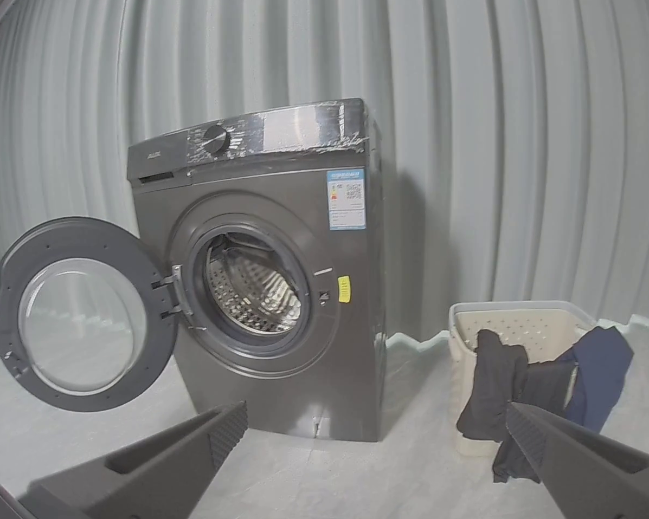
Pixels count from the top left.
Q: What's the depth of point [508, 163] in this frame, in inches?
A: 35.2
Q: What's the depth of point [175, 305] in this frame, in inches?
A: 26.7
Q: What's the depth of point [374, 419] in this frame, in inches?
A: 25.6
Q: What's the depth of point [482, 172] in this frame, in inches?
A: 35.1
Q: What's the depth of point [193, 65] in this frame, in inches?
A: 40.6
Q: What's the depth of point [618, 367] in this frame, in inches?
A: 14.3
